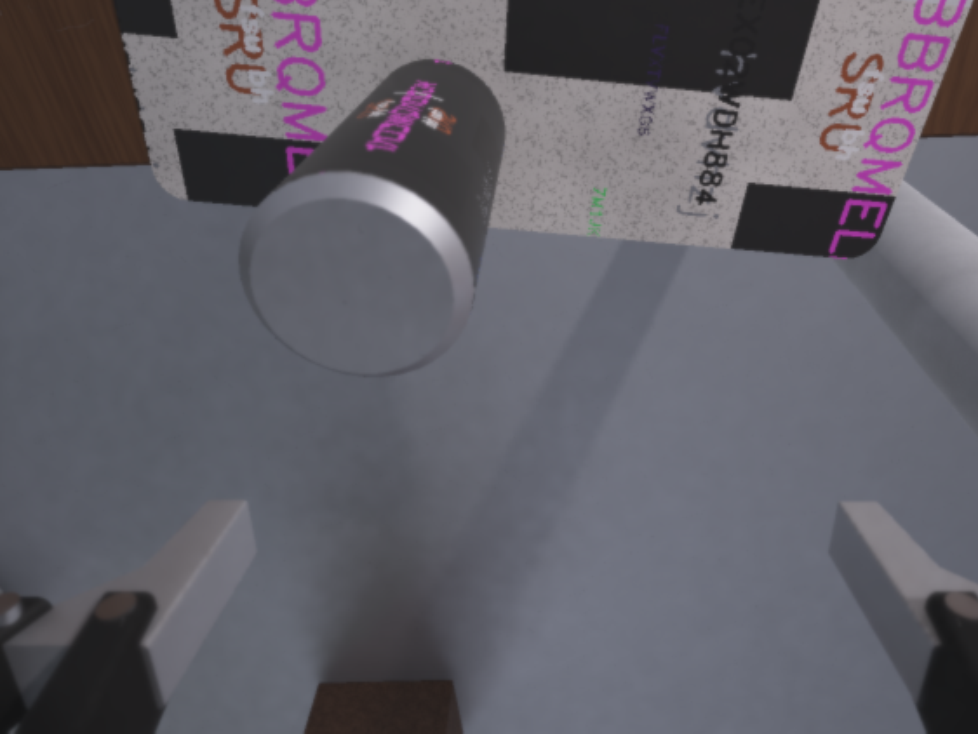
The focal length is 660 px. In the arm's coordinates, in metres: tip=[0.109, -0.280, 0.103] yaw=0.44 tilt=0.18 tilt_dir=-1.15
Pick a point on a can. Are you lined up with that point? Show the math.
Can: pixel (381, 226)
Going straight down, the gripper lands at: (547, 170)
Error right in the image ≈ -0.035 m
Error up in the image ≈ 0.034 m (as if seen from straight overhead; perspective puts the point's pixel below the landing spot)
Image right, in the arm's axes = (cos(yaw), sin(yaw)) = (cos(0.44), sin(0.44)) = (0.905, 0.426)
Image up, in the arm's axes = (-sin(yaw), cos(yaw)) = (-0.426, 0.905)
Move = error right × image right + error up × image up = -0.035 × (0.905, 0.426) + 0.034 × (-0.426, 0.905) = (-0.046, 0.016) m
Goal = tip + move = (0.109, -0.280) + (-0.046, 0.016) = (0.063, -0.264) m
Distance to move = √((-0.046)² + 0.016²) = 0.049 m
Lined up (within 0.02 m)? 0.049 ≥ 0.02, so no
